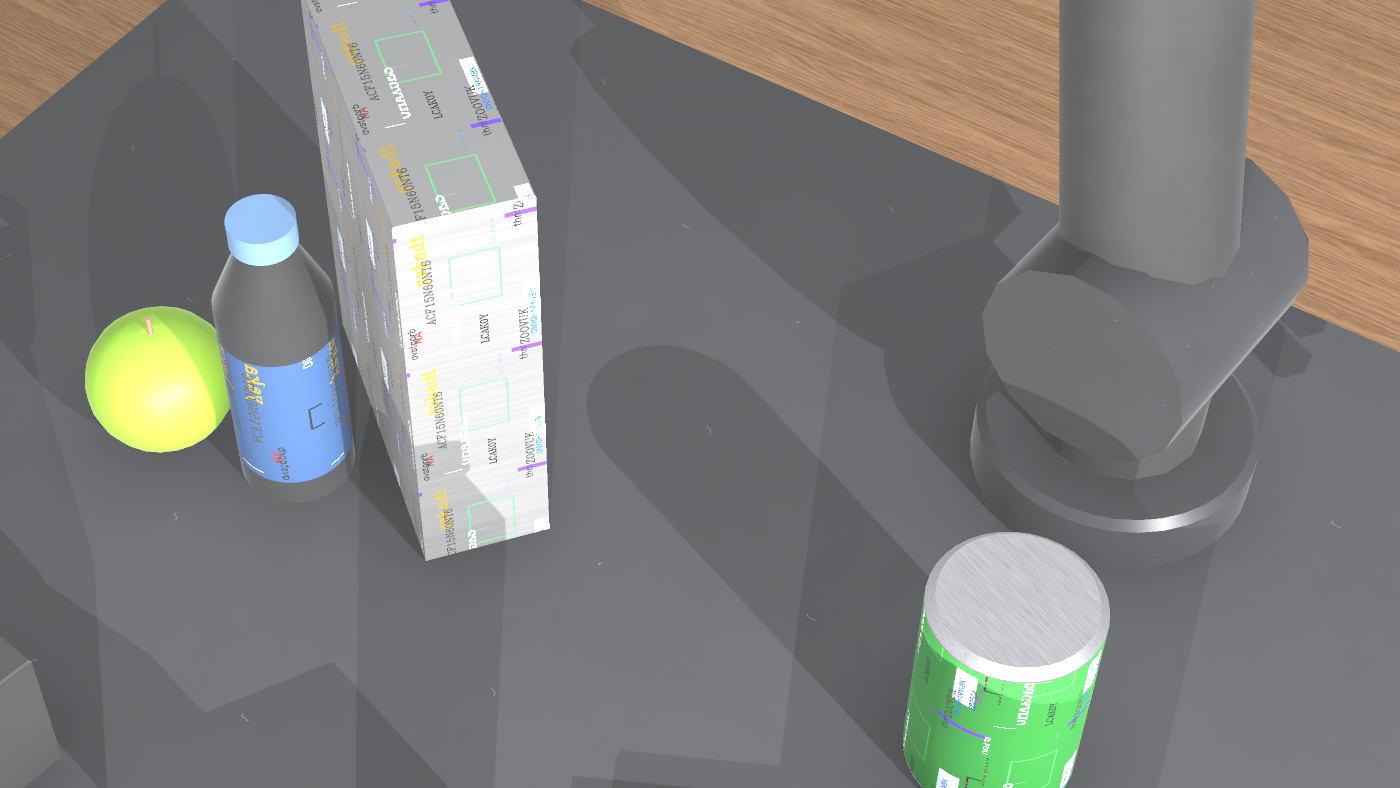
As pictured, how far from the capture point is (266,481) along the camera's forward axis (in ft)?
3.709

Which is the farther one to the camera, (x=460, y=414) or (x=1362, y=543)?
(x=1362, y=543)

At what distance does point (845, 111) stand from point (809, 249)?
1484 millimetres

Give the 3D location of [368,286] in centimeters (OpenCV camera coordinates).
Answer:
(-14.5, -4.7, 107.3)

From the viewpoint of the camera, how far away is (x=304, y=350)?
3.497 feet

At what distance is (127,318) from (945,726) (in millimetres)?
424

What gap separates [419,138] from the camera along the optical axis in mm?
990

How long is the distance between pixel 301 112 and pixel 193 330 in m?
0.222

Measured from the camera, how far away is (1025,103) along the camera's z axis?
2.730 meters

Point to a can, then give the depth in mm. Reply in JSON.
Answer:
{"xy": [1004, 664], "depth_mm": 954}

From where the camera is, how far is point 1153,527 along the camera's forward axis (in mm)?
1099

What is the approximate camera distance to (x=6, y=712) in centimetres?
99.7

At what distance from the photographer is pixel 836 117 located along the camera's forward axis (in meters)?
1.319

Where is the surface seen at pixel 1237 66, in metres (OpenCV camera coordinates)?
(0.211, -0.128, 0.962)

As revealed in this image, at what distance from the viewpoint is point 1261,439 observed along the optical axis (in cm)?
117.7

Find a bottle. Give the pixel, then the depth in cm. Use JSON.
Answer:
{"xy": [281, 356], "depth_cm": 106.3}

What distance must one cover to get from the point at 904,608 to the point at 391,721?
0.234 metres

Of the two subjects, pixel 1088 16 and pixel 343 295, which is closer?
pixel 1088 16

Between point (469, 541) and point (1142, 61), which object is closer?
point (1142, 61)
